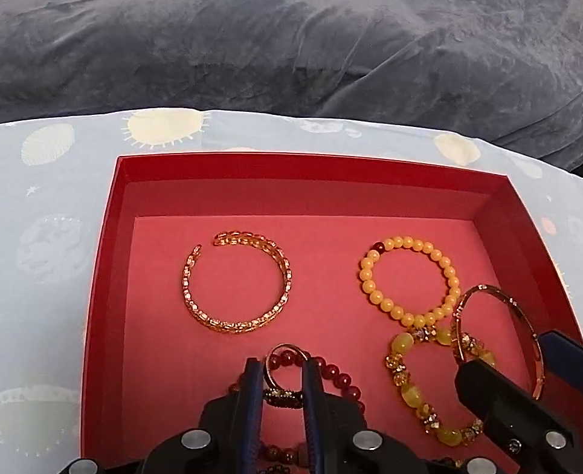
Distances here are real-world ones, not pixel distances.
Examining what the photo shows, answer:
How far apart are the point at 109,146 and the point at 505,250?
0.938 feet

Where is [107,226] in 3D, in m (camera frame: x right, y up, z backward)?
(-0.080, 0.006, -0.149)

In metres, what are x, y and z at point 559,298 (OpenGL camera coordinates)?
(0.156, -0.031, -0.173)

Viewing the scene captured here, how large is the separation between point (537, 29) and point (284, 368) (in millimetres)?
1150

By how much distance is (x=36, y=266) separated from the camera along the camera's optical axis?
178mm

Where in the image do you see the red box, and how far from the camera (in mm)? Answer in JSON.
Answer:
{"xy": [498, 193], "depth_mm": 228}

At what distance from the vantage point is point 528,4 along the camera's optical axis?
2.583 ft

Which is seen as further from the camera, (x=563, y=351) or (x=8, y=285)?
(x=8, y=285)

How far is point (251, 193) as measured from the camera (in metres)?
0.208

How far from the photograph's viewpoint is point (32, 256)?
0.182 metres

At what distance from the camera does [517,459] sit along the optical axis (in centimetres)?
8.1

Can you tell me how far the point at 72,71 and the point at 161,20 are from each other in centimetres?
18.6

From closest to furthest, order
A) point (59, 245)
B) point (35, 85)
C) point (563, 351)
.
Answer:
1. point (563, 351)
2. point (59, 245)
3. point (35, 85)

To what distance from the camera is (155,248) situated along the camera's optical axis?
0.198 meters

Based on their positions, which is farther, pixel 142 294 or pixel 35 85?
pixel 35 85

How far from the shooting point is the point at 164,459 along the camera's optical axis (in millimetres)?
66

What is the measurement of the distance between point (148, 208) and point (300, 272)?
9.5cm

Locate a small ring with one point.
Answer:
(284,357)

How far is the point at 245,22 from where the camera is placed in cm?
57.6
